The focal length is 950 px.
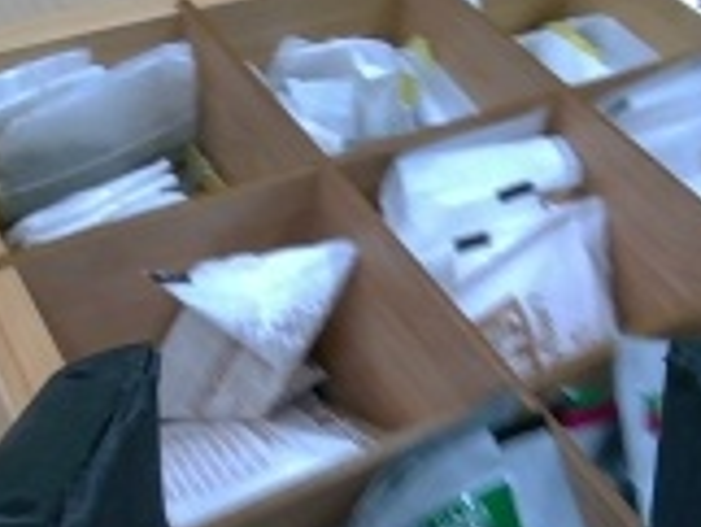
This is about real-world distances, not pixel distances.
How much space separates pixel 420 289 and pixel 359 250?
21 millimetres

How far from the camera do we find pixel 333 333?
21.2 centimetres

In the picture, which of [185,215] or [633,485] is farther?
[185,215]

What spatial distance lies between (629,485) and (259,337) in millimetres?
77

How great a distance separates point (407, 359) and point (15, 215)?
107mm

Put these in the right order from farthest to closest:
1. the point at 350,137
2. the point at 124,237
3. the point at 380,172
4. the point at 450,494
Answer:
1. the point at 350,137
2. the point at 380,172
3. the point at 124,237
4. the point at 450,494

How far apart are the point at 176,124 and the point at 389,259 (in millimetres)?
84

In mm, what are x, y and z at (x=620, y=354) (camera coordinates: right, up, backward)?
(48, -17, -170)

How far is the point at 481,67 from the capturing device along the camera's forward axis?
26.1 cm

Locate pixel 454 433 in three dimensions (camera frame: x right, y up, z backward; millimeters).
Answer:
(17, -29, -158)

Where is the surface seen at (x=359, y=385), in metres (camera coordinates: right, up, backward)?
(0.002, -0.027, -0.208)

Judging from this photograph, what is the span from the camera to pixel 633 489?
0.16 metres

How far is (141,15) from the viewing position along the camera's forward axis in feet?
0.80

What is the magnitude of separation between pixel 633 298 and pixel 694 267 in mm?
19

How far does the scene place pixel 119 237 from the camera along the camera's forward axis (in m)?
0.19

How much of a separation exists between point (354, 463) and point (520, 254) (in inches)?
3.22

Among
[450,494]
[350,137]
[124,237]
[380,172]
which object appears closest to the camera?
[450,494]

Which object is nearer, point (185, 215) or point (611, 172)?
point (185, 215)

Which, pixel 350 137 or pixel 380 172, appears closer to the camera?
pixel 380 172

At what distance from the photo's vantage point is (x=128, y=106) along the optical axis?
0.770 feet

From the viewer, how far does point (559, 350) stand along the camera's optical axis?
215 mm

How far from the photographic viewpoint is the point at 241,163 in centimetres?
23.9

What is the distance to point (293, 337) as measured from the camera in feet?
0.65
